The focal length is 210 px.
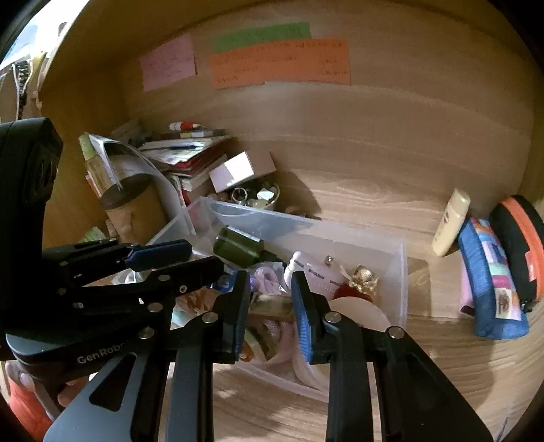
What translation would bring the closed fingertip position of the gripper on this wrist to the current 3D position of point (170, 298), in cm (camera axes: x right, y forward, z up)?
(-5.1, -3.5, 0.0)

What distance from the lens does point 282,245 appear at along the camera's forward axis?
0.263 m

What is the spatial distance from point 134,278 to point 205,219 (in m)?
0.148

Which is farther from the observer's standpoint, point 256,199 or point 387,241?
point 256,199

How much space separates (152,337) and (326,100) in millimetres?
294

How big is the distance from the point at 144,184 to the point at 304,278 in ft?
0.871

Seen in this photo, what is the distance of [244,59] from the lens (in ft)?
0.755

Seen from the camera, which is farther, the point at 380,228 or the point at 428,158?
the point at 380,228

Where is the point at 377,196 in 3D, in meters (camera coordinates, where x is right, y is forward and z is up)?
(0.164, 0.286, 0.046)

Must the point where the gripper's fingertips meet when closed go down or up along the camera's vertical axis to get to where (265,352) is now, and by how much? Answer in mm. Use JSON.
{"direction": "down", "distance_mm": 61}

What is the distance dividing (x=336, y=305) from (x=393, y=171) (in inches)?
8.79

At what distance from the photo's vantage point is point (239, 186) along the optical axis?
0.295 meters

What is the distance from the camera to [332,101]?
231 millimetres

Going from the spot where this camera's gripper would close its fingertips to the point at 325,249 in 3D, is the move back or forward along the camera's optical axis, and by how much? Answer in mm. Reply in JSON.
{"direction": "forward", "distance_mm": 105}

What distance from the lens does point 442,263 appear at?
228mm

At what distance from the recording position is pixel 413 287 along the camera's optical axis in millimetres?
212

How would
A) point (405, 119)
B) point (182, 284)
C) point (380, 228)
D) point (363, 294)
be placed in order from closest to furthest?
point (182, 284) → point (363, 294) → point (405, 119) → point (380, 228)

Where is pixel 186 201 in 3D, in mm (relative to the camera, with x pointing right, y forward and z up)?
(-123, 296, 37)

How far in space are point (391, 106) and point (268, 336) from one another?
0.292 m

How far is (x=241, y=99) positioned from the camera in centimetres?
27.4

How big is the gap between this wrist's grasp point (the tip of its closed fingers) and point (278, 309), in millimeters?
61

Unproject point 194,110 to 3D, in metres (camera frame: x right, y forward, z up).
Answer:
(-0.131, 0.312, 0.203)

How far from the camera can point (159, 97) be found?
1.031ft

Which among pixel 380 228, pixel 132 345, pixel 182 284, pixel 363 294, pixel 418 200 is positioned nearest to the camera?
pixel 132 345

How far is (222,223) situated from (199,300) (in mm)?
159

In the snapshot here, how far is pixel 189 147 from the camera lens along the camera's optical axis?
26.5 centimetres

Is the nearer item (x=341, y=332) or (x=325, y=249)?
(x=341, y=332)
